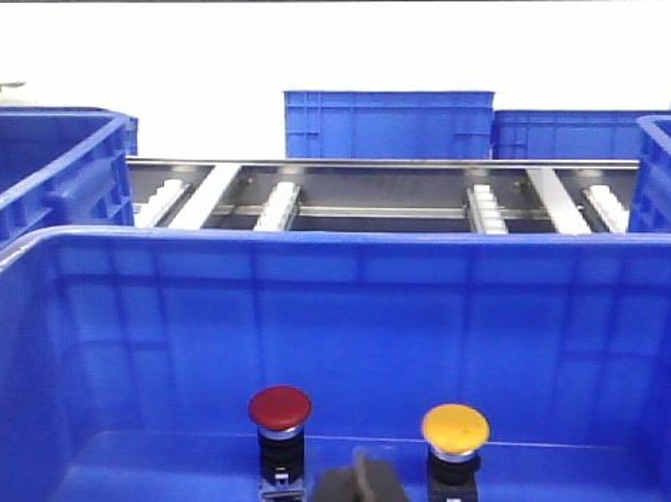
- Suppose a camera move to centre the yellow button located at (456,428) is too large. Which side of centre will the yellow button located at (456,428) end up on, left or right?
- left
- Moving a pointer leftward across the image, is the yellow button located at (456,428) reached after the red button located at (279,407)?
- no
